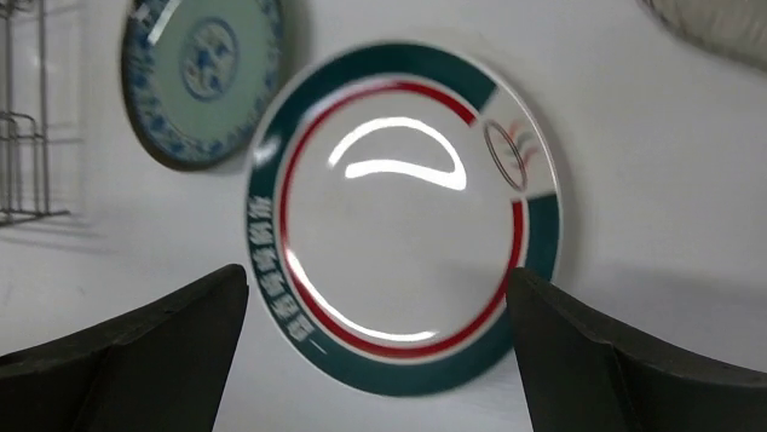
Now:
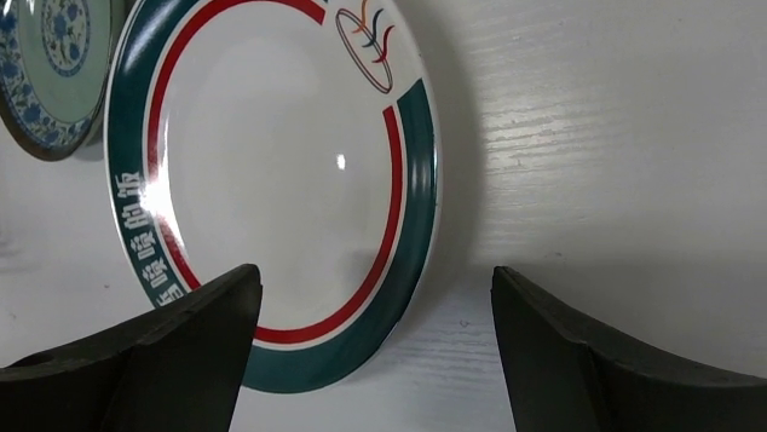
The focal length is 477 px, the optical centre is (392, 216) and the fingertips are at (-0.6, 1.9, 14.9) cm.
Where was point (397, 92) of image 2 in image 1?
[529, 193]
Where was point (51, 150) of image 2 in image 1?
[182, 162]
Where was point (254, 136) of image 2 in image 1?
[390, 193]
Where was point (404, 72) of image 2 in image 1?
[540, 184]
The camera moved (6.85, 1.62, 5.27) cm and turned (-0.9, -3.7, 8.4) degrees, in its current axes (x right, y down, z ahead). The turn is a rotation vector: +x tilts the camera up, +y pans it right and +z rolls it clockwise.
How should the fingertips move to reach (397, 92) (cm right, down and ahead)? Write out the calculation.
In image 1: (529, 193)
Lens distortion: small
With the camera's turn undone = (529, 193) rotated by (0.9, 3.7, -8.4) degrees = (558, 162)
Parallax in x = 558 − 397 = 161 px
Pixels from centre = 558 − 392 = 166 px
Depth = (focal length × move right − pixels from centre × move ahead) / parallax = (477 × 6.85 − 166 × 5.27) / 161 = (3267.45 − 874.82) / 161 = 2392.63 / 161 = 14.9 cm
Right of the camera = (x − centre x) × depth / focal length = (397 − 392) × 14.9 / 477 = 0.2 cm
Down from the camera = (y − centre y) × depth / focal length = (92 − 216) × 14.9 / 477 = -3.9 cm
Offset = (right, down, depth) − fingertips = (0.2, -3.9, 14.9) − (-0.6, 1.9, 14.9) = (0.8, -5.8, 0.0) cm
Would the fingertips close on that exact spot? no
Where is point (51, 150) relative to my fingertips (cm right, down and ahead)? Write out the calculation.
In image 1: (182, 162)
Lens distortion: small
With the camera's turn undone = (182, 162) rotated by (0.9, 3.7, -8.4) degrees = (211, 184)
Parallax in x = 211 − 51 = 160 px
Pixels from centre = 211 − 392 = -181 px
Depth = (focal length × move right − pixels from centre × move ahead) / parallax = (477 × 6.85 − (-181) × 5.27) / 160 = (3267.45 − (-953.87)) / 160 = 4221.32 / 160 = 26.4 cm
Right of the camera ≈ -19.2 cm
Down from the camera ≈ -3.7 cm
Offset = (right, down, depth) − fingertips = (-19.2, -3.7, 26.4) − (-0.6, 1.9, 14.9) = (-18.6, -5.6, 11.5) cm
Would the fingertips close on that exact spot? no
